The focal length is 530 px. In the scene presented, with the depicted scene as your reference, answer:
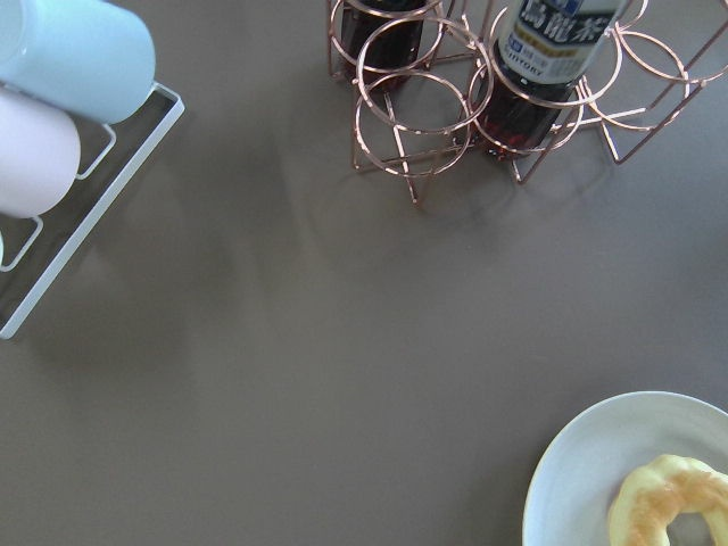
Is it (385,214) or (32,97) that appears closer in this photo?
(32,97)

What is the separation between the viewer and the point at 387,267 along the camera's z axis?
411mm

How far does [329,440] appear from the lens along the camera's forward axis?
1.225 ft

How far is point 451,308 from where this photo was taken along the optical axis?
0.404 meters

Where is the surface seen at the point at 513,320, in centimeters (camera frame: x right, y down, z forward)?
(11.4, 3.4, 40.4)

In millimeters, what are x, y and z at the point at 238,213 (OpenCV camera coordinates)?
(-100, -50, 417)

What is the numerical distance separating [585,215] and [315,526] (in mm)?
313

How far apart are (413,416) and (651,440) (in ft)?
0.558

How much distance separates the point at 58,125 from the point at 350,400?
256 millimetres

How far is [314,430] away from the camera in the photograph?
0.375 m

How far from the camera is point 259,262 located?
407 mm

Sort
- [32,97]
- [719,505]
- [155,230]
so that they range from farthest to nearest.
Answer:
[155,230]
[719,505]
[32,97]

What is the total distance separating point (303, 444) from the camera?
372 millimetres

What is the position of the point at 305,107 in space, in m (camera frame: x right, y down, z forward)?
(-0.050, -0.142, 0.446)

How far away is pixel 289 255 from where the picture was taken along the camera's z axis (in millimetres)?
410

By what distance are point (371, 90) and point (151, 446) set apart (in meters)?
0.328

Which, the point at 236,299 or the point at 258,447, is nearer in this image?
the point at 258,447

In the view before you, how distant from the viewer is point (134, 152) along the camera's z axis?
42.6cm

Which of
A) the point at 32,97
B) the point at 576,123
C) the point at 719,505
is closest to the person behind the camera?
the point at 32,97

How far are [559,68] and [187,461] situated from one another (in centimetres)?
36.3

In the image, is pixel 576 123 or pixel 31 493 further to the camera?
pixel 576 123

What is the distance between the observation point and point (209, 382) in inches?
14.98

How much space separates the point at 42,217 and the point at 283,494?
10.87 inches
